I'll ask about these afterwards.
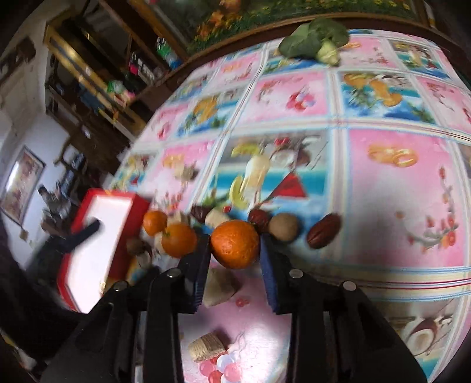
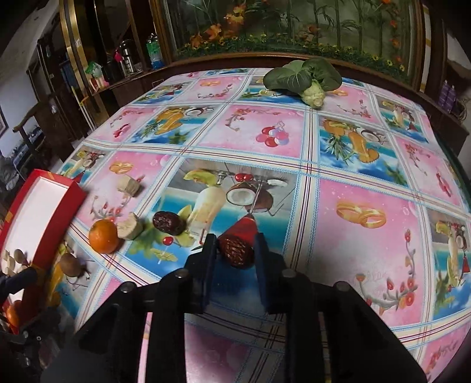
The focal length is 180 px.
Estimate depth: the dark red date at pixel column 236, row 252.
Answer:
I'd estimate 11.5 centimetres.
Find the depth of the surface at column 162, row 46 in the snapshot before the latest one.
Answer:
I'd estimate 95.4 centimetres.
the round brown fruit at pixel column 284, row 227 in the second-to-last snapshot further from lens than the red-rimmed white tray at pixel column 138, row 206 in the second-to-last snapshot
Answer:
no
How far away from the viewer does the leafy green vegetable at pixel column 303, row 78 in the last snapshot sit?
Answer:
Approximately 23.8 centimetres.
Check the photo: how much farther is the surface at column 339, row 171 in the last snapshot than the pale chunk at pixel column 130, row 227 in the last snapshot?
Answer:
Estimated 2.7 centimetres.
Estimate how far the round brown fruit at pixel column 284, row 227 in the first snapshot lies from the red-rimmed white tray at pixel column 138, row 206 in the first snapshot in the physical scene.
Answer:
Looks like 19.9 centimetres.
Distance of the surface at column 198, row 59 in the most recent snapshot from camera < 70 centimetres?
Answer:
no
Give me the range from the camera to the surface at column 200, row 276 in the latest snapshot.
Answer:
That's 7.7 centimetres.
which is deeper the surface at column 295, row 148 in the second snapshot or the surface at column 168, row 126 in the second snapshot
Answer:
Probably the surface at column 168, row 126 in the second snapshot.
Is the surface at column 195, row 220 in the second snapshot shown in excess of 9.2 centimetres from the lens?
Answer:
yes
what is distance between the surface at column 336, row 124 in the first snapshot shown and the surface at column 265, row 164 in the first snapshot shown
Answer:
About 8.9 centimetres apart.
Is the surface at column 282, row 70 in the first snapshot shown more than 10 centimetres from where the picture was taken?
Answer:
yes
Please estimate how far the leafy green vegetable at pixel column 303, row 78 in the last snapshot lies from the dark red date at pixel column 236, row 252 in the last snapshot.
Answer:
Roughly 28.3 centimetres.
